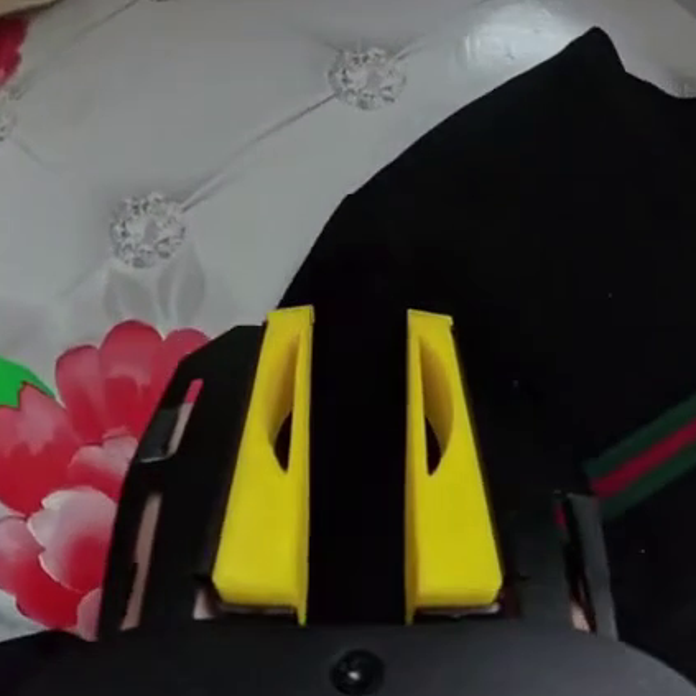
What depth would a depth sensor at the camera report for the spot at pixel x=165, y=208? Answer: Maybe 19.4 cm.
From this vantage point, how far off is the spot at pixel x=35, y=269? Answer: Roughly 19.3 cm from the viewpoint.
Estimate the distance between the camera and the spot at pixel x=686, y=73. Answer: I'd estimate 20.3 cm.
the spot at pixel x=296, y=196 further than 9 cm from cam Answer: Yes.
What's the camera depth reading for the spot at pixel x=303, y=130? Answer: 19.5 cm or so.
